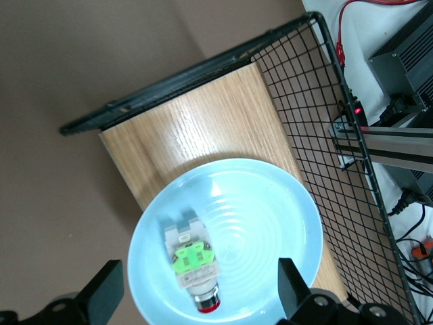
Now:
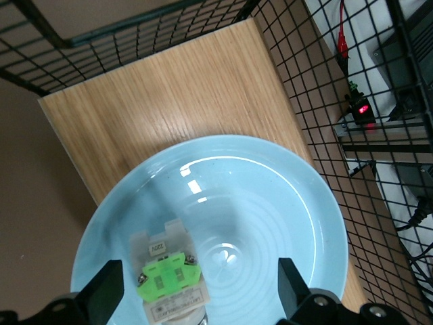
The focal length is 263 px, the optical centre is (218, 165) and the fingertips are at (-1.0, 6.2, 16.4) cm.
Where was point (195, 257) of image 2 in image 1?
[210, 243]
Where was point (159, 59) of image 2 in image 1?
[183, 99]
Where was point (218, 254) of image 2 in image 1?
[226, 241]
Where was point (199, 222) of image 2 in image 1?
[213, 218]
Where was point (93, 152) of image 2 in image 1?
[137, 169]
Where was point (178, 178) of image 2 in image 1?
[198, 187]
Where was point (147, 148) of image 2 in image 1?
[175, 165]
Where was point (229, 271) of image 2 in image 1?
[234, 253]
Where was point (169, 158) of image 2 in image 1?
[192, 174]
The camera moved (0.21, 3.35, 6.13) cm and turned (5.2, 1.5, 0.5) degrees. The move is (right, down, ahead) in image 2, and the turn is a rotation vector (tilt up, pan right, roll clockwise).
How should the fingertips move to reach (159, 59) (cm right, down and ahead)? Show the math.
In image 1: (183, 99)
Lens distortion: small
Without the rotation = (183, 99) rotated by (-5.2, -1.5, -0.5) degrees = (176, 124)
Parallax in y = 124 - 59 = 65 px
Pixels from centre = 124 - 165 = -41 px
Depth = (focal length · move down - pixels from centre · move ahead) / parallax = (263 · 3.35 - (-41) · 6.13) / 65 = (881.05 - (-251.33)) / 65 = 1132.38 / 65 = 17.4 cm
Right of the camera = (x - centre x) · depth / focal length = (159 - 218) · 17.4 / 263 = -3.9 cm
Down from the camera = (y - centre y) · depth / focal length = (59 - 165) · 17.4 / 263 = -7.0 cm
Offset = (right, down, depth) - fingertips = (-3.9, -7.0, 17.4) - (-1.0, 6.2, 16.4) = (-2.9, -13.2, 1.0) cm
Between the fingers? no
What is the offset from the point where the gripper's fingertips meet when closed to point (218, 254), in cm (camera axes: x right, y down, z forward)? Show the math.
In image 1: (226, 241)
Lens distortion: small, but the parallax is too slight for a reliable depth
Depth ≈ 19.3 cm
Right of the camera = (x - centre x) · depth / focal length = (218 - 218) · 19.3 / 263 = 0.0 cm
Down from the camera = (y - centre y) · depth / focal length = (254 - 165) · 19.3 / 263 = 6.5 cm
Offset = (right, down, depth) - fingertips = (0.0, 6.5, 19.3) - (-1.0, 6.2, 16.4) = (1.0, 0.3, 2.9) cm
Between the fingers? no
